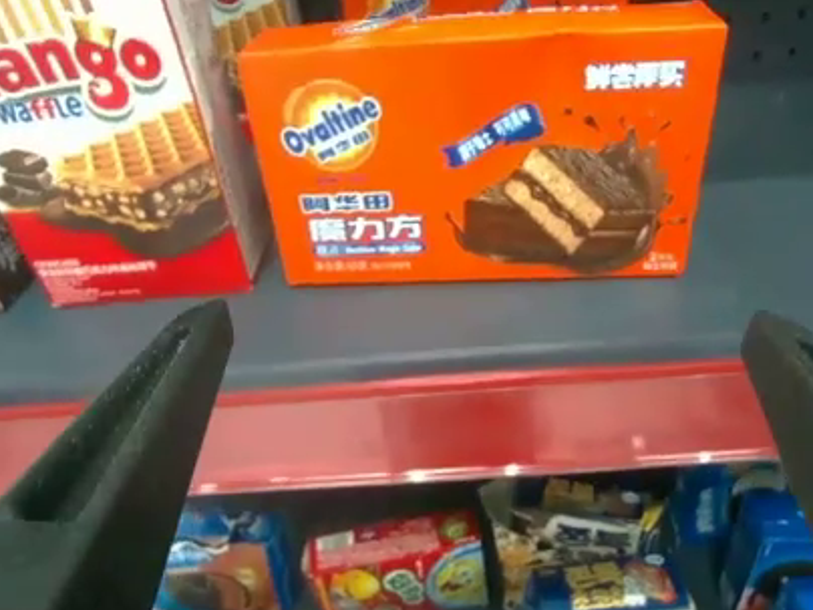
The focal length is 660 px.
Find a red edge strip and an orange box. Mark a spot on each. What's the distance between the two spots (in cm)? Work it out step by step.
Red edge strip: at (558, 419), depth: about 23.3 cm
Orange box: at (481, 143), depth: about 23.7 cm
Offset in the image plane: about 10.2 cm
Depth offset = 23.7 - 23.3 = 0.4 cm
Total distance = sqrt(offset in the image plane^2 + depth offset^2) = sqrt(10.2^2 + 0.4^2) = 10.2 cm
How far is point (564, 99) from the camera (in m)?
0.228
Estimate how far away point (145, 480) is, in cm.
9.0
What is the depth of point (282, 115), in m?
0.232
